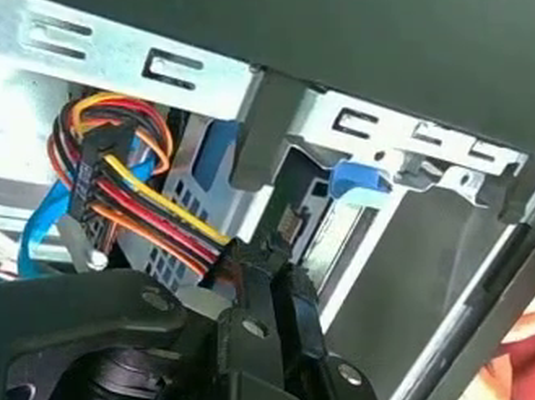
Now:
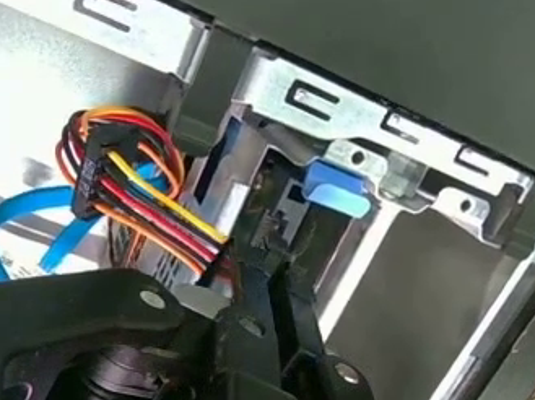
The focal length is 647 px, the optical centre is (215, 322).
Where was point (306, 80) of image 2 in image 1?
[352, 107]
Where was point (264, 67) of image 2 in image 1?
[315, 102]
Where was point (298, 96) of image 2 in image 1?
[344, 122]
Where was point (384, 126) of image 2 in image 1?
[414, 135]
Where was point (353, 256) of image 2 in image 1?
[366, 234]
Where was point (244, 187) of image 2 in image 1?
[269, 188]
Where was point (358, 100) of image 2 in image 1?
[396, 116]
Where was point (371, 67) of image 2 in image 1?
[413, 91]
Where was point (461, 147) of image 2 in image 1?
[474, 141]
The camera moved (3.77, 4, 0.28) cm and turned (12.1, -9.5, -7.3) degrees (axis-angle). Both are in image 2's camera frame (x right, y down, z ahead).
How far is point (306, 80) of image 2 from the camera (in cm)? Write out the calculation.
In image 1: (352, 107)
Lens distortion: small
With the camera's turn undone = (352, 107) rotated by (-12.1, 9.5, 7.3) degrees = (479, 269)
Shift in y = 269 - 80 = 189 px
Pixels from centre = 269 - 322 = -53 px
Depth = (focal length × move down - pixels from centre × move ahead) / shift = (647 × 4 - (-53) × 0.28) / 189 = (2588 - (-14.84)) / 189 = 2602.84 / 189 = 13.8 cm
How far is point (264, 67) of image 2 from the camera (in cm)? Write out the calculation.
In image 1: (315, 102)
Lens distortion: small
With the camera's turn undone = (315, 102) rotated by (-12.1, 9.5, 7.3) degrees = (440, 261)
Shift in y = 261 - 67 = 194 px
Pixels from centre = 261 - 322 = -61 px
Depth = (focal length × move down - pixels from centre × move ahead) / shift = (647 × 4 - (-61) × 0.28) / 194 = (2588 - (-17.08)) / 194 = 2605.08 / 194 = 13.4 cm
